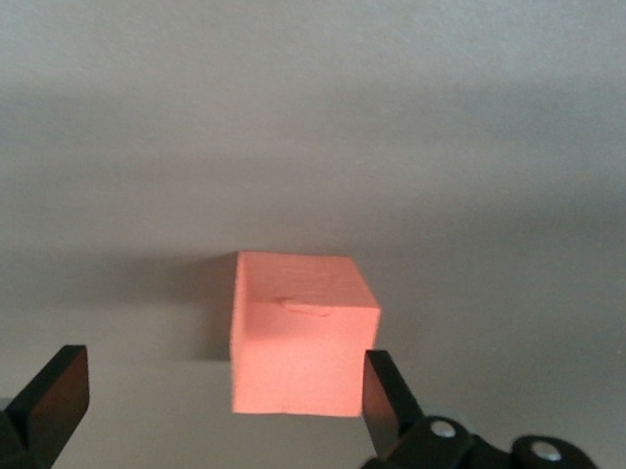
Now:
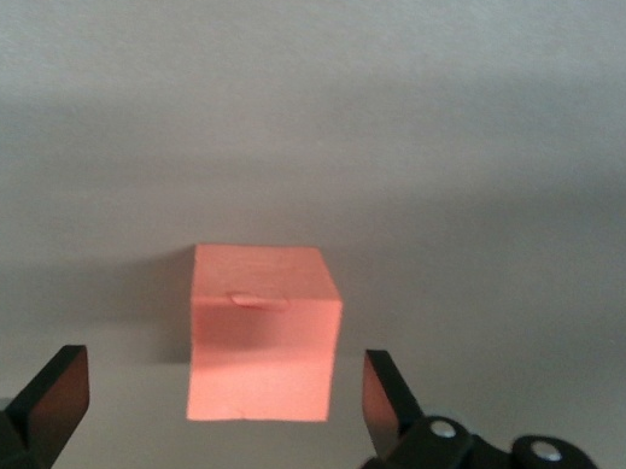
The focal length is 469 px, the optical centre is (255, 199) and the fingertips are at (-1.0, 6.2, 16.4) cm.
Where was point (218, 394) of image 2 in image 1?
[264, 391]
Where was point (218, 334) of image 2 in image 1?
[266, 336]
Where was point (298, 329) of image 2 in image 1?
[339, 333]
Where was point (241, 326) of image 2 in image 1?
[287, 329]
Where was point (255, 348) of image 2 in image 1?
[299, 349]
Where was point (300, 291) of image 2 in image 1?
[341, 298]
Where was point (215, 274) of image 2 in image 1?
[260, 280]
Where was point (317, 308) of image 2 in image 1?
[358, 314]
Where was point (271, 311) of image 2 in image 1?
[315, 316]
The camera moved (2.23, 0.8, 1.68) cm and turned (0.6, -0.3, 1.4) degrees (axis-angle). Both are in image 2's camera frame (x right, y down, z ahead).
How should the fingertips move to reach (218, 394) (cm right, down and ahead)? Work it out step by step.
In image 1: (264, 391)
Lens distortion: small
Without the rotation = (264, 391) rotated by (-0.6, 0.3, -1.4) degrees = (271, 396)
Disparity in x = 271 − 218 = 53 px
Pixels from centre = 271 − 255 = 16 px
Depth = (focal length × move right − pixels from centre × move ahead) ÷ disparity = (469 × 2.23 − 16 × 1.68) ÷ 53 = (1045.87 − 26.88) ÷ 53 = 1018.99 ÷ 53 = 19.2 cm
Right of the camera = (x − centre x) × depth ÷ focal length = (218 − 255) × 19.2 ÷ 469 = -1.5 cm
Down from the camera = (y − centre y) × depth ÷ focal length = (394 − 199) × 19.2 ÷ 469 = 8.0 cm
From the fingertips = (right, down, depth) − fingertips = (-1.5, 8.0, 19.2) − (-1.0, 6.2, 16.4) = (-0.5, 1.8, 2.8) cm
Would the fingertips close on that exact spot? no
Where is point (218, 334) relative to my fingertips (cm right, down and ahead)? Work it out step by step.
In image 1: (266, 336)
Lens distortion: small
Without the rotation = (266, 336) rotated by (-0.6, 0.3, -1.4) degrees = (272, 341)
Disparity in x = 272 − 218 = 54 px
Pixels from centre = 272 − 255 = 17 px
Depth = (focal length × move right − pixels from centre × move ahead) ÷ disparity = (469 × 2.23 − 17 × 1.68) ÷ 54 = (1045.87 − 28.56) ÷ 54 = 1017.31 ÷ 54 = 18.8 cm
Right of the camera = (x − centre x) × depth ÷ focal length = (218 − 255) × 18.8 ÷ 469 = -1.5 cm
Down from the camera = (y − centre y) × depth ÷ focal length = (334 − 199) × 18.8 ÷ 469 = 5.4 cm
From the fingertips = (right, down, depth) − fingertips = (-1.5, 5.4, 18.8) − (-1.0, 6.2, 16.4) = (-0.5, -0.8, 2.4) cm
Would the fingertips close on that exact spot? no
